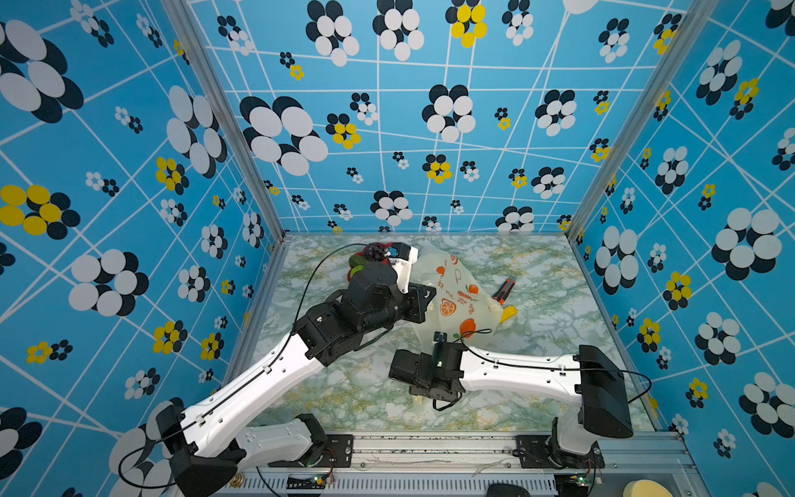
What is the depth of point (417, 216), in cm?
122.8
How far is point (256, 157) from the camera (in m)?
1.01
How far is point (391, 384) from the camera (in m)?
0.86
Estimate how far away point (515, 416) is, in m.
0.81
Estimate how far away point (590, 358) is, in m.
0.45
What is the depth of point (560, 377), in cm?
44.4
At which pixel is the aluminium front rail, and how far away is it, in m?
(589, 462), 0.731 m
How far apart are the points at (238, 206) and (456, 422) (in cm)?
92.6
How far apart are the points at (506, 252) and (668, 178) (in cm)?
51.4
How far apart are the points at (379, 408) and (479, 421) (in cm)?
26.8
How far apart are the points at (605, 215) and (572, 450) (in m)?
0.79
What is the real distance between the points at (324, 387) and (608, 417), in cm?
68.5
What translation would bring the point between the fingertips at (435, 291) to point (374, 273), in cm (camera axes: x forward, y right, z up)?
-17.8, -11.0, 4.4
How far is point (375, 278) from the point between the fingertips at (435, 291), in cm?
21.8
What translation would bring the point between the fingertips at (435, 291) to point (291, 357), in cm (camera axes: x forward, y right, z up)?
-21.4, -22.4, -7.3
